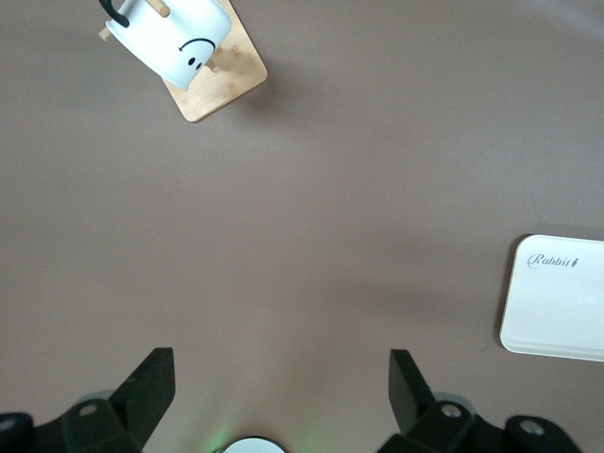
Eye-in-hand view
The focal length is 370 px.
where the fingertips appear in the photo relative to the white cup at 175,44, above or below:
below
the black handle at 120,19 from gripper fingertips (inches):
13.3
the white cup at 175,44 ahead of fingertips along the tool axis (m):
0.201
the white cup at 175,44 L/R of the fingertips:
left
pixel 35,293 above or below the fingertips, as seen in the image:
above
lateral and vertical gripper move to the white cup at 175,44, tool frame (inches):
left 4.5 / up 8.7
